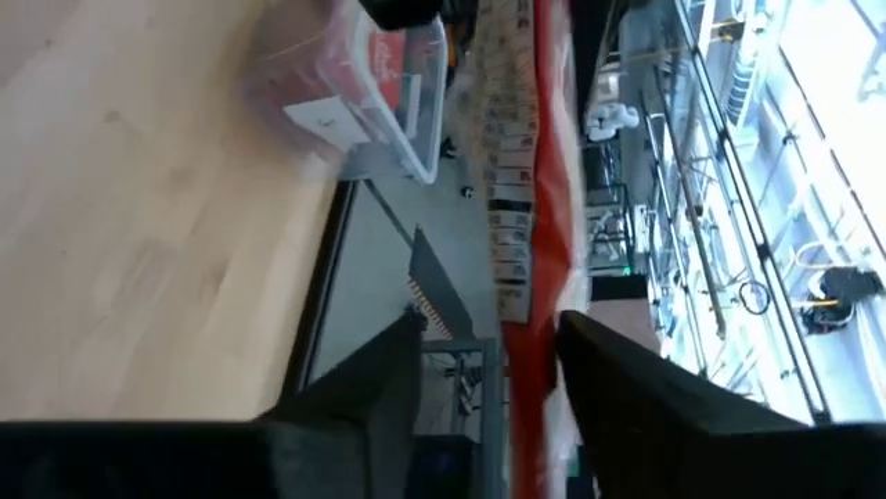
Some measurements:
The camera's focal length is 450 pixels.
In this camera frame, the fingers aim at the white label at pixel (324, 117) once they move up.
In this image, the white label at pixel (324, 117) sits on the gripper's left.
The estimated depth of the white label at pixel (324, 117) from the camera is 41.5 cm.
